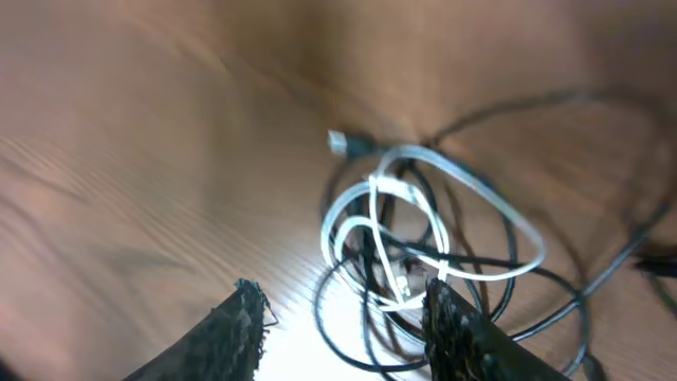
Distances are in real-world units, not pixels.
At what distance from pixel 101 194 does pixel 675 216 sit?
478 millimetres

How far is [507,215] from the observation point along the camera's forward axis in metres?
0.245

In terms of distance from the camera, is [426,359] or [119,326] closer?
[426,359]

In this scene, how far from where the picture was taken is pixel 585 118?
0.237 meters

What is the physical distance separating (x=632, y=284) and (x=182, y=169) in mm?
363

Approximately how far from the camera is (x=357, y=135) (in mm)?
281

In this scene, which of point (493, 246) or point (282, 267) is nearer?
point (493, 246)

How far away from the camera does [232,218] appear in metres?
0.306

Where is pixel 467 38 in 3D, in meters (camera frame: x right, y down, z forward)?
(0.102, -0.116, 0.264)

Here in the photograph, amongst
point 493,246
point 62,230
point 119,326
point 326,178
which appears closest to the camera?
point 493,246

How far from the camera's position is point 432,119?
266 mm

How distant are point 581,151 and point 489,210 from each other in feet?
0.239

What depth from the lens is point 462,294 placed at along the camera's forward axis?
0.249 metres

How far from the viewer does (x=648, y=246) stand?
22.1 centimetres

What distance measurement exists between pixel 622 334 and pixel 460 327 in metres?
0.234

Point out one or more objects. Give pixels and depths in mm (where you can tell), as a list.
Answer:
- short white cord (422,201)
- small pale plug (339,140): 284 mm

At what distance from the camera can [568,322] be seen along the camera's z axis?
0.752ft

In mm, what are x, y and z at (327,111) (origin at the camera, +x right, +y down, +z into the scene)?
(-7, -65, 290)
